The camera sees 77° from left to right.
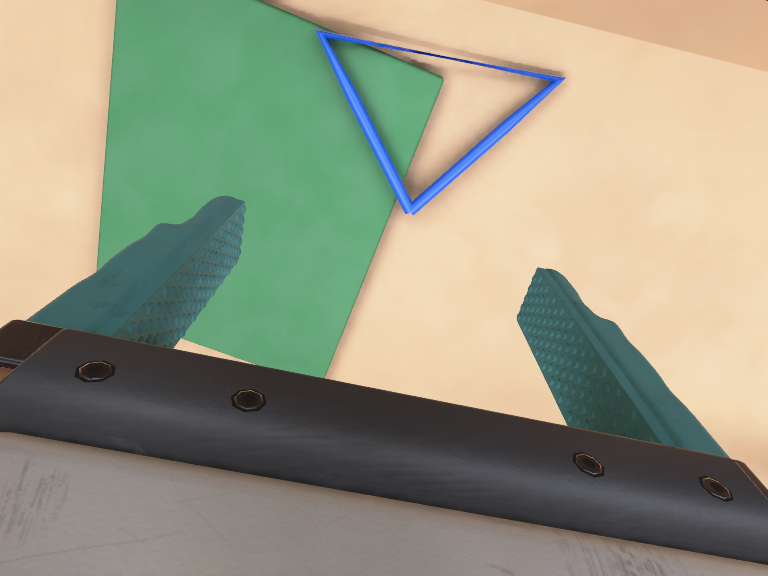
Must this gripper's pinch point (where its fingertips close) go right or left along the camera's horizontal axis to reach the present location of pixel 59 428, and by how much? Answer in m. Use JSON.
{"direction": "left", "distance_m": 0.039}

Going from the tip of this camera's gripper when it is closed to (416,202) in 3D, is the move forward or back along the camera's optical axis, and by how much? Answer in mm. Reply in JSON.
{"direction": "forward", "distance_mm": 219}

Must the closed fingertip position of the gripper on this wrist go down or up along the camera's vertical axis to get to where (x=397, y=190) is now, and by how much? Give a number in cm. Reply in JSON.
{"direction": "up", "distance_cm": 7.1}

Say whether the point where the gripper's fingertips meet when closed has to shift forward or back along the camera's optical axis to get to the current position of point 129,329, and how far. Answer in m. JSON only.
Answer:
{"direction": "back", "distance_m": 0.088}

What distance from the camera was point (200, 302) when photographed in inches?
5.61

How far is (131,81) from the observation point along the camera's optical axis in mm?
388

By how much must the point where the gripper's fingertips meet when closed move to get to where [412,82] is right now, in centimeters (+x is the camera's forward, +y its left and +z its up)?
(18.3, -2.0, 14.6)

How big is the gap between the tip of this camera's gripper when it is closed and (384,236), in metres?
0.261

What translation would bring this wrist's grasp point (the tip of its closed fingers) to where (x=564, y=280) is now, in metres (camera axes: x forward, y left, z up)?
(-0.009, -0.064, -0.007)

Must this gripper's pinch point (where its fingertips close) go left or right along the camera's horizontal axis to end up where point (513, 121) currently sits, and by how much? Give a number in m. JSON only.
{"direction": "right", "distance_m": 0.098}

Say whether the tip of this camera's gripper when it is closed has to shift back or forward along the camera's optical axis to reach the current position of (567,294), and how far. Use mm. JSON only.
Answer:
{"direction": "back", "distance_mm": 21}

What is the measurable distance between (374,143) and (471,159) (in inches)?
3.08

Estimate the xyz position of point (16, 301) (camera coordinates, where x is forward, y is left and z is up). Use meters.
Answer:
(0.523, 0.396, -0.015)

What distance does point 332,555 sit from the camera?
1.93 inches

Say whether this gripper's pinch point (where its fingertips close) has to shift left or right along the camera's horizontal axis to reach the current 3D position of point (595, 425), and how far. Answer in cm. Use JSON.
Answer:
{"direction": "right", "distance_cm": 5.3}

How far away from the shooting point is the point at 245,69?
0.376 m

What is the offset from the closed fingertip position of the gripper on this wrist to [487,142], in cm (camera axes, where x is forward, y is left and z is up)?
(19.6, -8.0, 10.5)

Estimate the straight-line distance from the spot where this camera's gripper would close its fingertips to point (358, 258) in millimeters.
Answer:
260

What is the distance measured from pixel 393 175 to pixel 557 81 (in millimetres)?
140
